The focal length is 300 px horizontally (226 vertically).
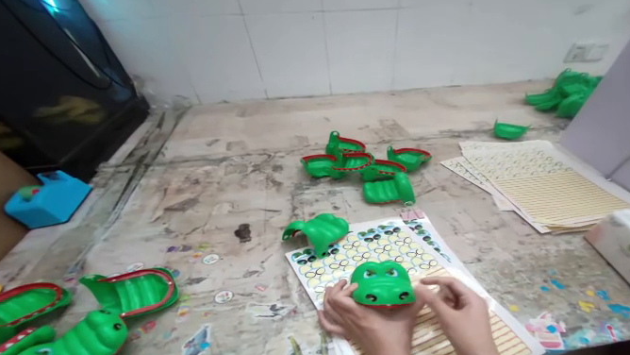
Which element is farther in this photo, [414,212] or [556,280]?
[414,212]

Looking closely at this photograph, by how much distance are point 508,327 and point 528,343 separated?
0.030m

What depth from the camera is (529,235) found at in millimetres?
461

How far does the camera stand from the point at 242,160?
0.821 meters

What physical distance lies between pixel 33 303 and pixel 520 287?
2.315 ft

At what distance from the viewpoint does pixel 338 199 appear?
2.013ft

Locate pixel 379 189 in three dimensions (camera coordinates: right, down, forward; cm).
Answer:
(13.3, 3.4, 59.0)

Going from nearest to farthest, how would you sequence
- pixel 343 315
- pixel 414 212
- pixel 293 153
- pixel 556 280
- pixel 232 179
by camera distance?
pixel 343 315 < pixel 556 280 < pixel 414 212 < pixel 232 179 < pixel 293 153

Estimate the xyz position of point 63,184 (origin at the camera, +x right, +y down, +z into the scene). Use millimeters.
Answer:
(-512, 28, 686)

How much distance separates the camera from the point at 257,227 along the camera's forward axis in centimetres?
56.9

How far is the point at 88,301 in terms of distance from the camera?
457 millimetres

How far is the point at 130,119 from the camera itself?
1.097 metres

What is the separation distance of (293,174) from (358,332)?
494 millimetres

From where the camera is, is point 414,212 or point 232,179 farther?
point 232,179

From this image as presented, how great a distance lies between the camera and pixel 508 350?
290 mm

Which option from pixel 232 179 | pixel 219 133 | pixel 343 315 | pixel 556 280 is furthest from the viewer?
pixel 219 133

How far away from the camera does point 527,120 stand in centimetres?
89.3

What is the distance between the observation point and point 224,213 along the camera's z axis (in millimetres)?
622

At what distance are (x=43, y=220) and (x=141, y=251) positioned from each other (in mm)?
247

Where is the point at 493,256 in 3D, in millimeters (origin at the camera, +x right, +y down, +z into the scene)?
(294, 170, 431)

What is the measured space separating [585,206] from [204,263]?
2.343ft

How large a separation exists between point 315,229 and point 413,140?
0.530 m

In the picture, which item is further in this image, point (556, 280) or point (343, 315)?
point (556, 280)
